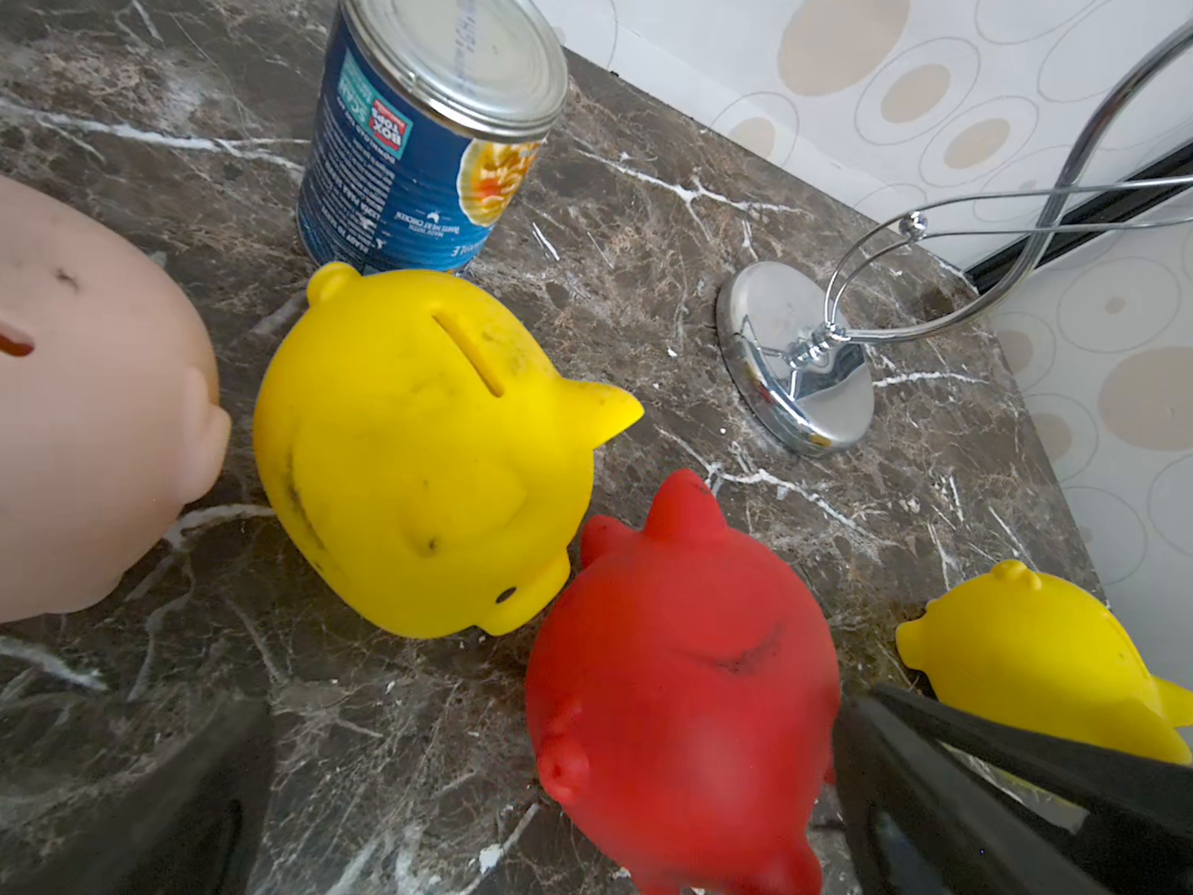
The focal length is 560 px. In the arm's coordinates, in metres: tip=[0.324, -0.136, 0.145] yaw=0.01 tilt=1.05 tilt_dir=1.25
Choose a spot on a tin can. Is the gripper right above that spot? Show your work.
Tin can: at (441, 100)
Going straight down, the gripper lands at: (357, 734)
Gap right in the image ≈ -0.027 m, ignoring height (the point only appears right of the landing spot because of the viewpoint)
Gap up in the image ≈ 0.167 m
Image right, in the arm's axes = (cos(yaw), sin(yaw)) = (cos(0.01), sin(0.01)) = (1.000, 0.010)
Image up, in the arm's axes = (-sin(yaw), cos(yaw)) = (-0.010, 1.000)
Move = gap right × image right + gap up × image up = -0.027 × (1.000, 0.010) + 0.167 × (-0.010, 1.000) = (-0.029, 0.167) m
New position = tip + move = (0.324, -0.136) + (-0.029, 0.167) = (0.295, 0.031) m
Distance to move = √((-0.029)² + 0.167²) = 0.169 m
Lined up (within 0.02 m)? 0.169 ≥ 0.02, so no
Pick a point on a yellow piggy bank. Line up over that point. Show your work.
Yellow piggy bank: at (431, 437)
Going straight down, the gripper lands at: (357, 734)
Gap right in the image ≈ -0.015 m, ignoring height (the point only appears right of the landing spot because of the viewpoint)
Gap up in the image ≈ 0.063 m
Image right, in the arm's axes = (cos(yaw), sin(yaw)) = (cos(0.01), sin(0.01)) = (1.000, 0.010)
Image up, in the arm's axes = (-sin(yaw), cos(yaw)) = (-0.010, 1.000)
Move = gap right × image right + gap up × image up = -0.015 × (1.000, 0.010) + 0.063 × (-0.010, 1.000) = (-0.016, 0.063) m
New position = tip + move = (0.324, -0.136) + (-0.016, 0.063) = (0.308, -0.073) m
Distance to move = √((-0.016)² + 0.063²) = 0.065 m
Lined up before the move (within 0.02 m)? 0.065 ≥ 0.02, so no
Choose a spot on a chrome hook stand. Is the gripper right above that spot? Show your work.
Chrome hook stand: at (791, 350)
Going straight down, the gripper lands at: (357, 734)
Gap right in the image ≈ 0.257 m
Gap up in the image ≈ 0.222 m
Image right, in the arm's axes = (cos(yaw), sin(yaw)) = (cos(0.01), sin(0.01)) = (1.000, 0.010)
Image up, in the arm's axes = (-sin(yaw), cos(yaw)) = (-0.010, 1.000)
Move = gap right × image right + gap up × image up = 0.257 × (1.000, 0.010) + 0.222 × (-0.010, 1.000) = (0.255, 0.225) m
New position = tip + move = (0.324, -0.136) + (0.255, 0.225) = (0.579, 0.089) m
Distance to move = √(0.255² + 0.225²) = 0.340 m
Lined up (within 0.02 m)? 0.340 ≥ 0.02, so no
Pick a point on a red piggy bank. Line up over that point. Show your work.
Red piggy bank: at (681, 667)
Going straight down, the gripper lands at: (357, 734)
Gap right in the image ≈ 0.070 m
Gap up in the image ≈ 0.016 m
Image right, in the arm's axes = (cos(yaw), sin(yaw)) = (cos(0.01), sin(0.01)) = (1.000, 0.010)
Image up, in the arm's axes = (-sin(yaw), cos(yaw)) = (-0.010, 1.000)
Move = gap right × image right + gap up × image up = 0.070 × (1.000, 0.010) + 0.016 × (-0.010, 1.000) = (0.070, 0.017) m
New position = tip + move = (0.324, -0.136) + (0.070, 0.017) = (0.394, -0.119) m
Distance to move = √(0.070² + 0.017²) = 0.072 m
Lined up before the move (within 0.02 m)? 0.072 ≥ 0.02, so no
